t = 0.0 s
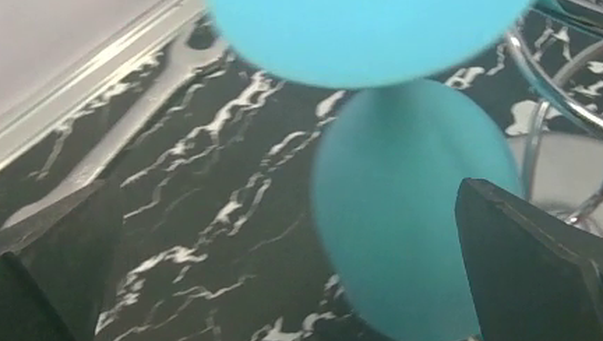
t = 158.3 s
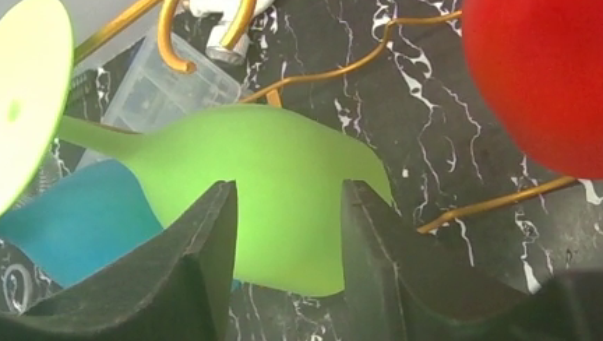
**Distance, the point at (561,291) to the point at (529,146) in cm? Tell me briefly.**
About 20.1 cm, straight-line.

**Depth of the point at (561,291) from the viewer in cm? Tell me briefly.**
4.1 cm from the camera.

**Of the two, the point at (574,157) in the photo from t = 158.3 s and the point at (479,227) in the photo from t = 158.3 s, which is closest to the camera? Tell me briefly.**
Should be the point at (574,157) in the photo from t = 158.3 s.

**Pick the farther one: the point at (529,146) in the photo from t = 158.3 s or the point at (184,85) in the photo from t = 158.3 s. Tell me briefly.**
The point at (184,85) in the photo from t = 158.3 s, I'd say.

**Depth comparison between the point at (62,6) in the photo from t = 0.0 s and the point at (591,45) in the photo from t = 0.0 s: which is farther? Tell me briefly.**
Looks like the point at (62,6) in the photo from t = 0.0 s.

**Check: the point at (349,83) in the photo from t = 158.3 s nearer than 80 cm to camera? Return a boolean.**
true

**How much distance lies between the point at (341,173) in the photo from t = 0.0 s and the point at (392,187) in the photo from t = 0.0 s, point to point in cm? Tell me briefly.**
Somewhere around 2.0 cm.

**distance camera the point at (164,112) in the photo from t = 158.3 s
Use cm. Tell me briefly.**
58.3 cm from the camera.

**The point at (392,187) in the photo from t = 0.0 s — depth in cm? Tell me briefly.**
19.0 cm or so.

